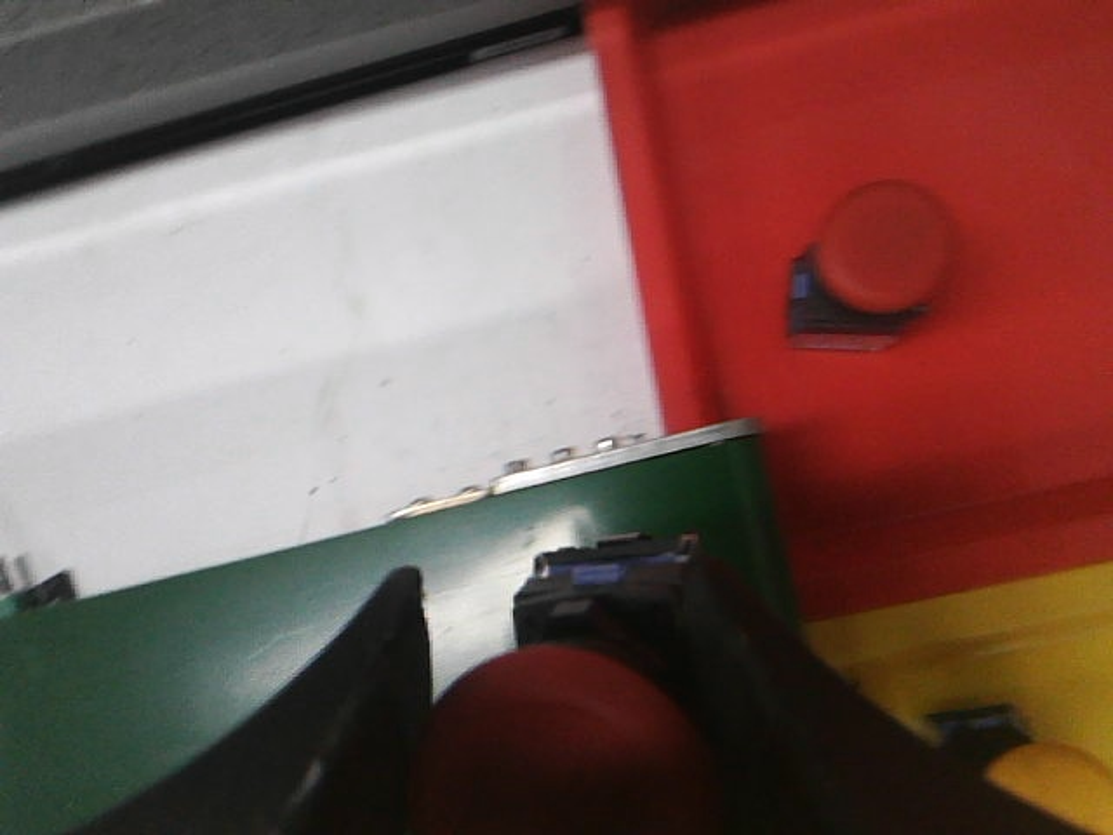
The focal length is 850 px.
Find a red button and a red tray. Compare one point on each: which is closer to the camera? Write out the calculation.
Red button: at (887, 244), depth ≈ 24.6 cm
Red tray: at (941, 461), depth ≈ 30.3 cm
Depths: 24.6 < 30.3
Closer to the camera: red button
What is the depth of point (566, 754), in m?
0.088
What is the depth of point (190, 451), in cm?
33.9
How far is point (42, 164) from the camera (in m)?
0.365
